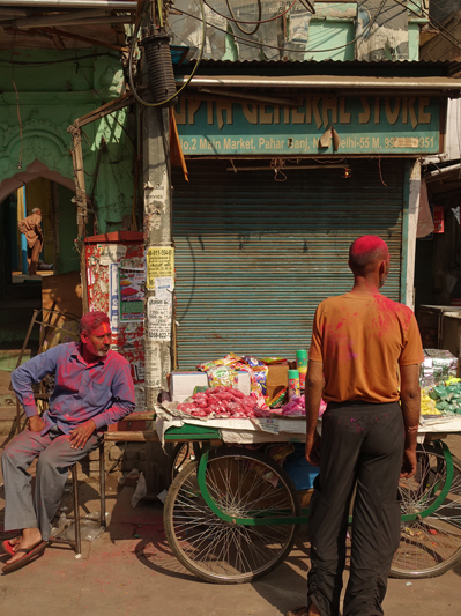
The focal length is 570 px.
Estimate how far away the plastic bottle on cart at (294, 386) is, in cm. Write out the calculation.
Opposite edges: (292, 368), (293, 400)
True span ≈ 22.9 cm
Span in pixels = sqrt((293 - 292)^2 + (400 - 368)^2) = 32 px
Distance = focal length * true span / span in pixels = 570 * 22.9 / 32 = 407.9 cm
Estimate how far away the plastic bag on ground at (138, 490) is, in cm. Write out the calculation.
Opposite edges: (143, 472), (132, 508)
True span ≈ 31.8 cm
Span in pixels = sqrt((143 - 132)^2 + (508 - 472)^2) = 38 px
Distance = focal length * true span / span in pixels = 570 * 31.8 / 38 = 477.0 cm
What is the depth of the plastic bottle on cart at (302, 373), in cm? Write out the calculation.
Opposite edges: (302, 349), (302, 393)
True span ≈ 34.8 cm
Span in pixels = 393 - 349 = 44 px
Distance = focal length * true span / span in pixels = 570 * 34.8 / 44 = 450.8 cm
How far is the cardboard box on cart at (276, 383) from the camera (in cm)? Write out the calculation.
Opposite edges: (275, 363), (273, 398)
True span ≈ 28.0 cm
Span in pixels = sqrt((275 - 273)^2 + (398 - 363)^2) = 35 px
Distance = focal length * true span / span in pixels = 570 * 28.0 / 35 = 456.0 cm
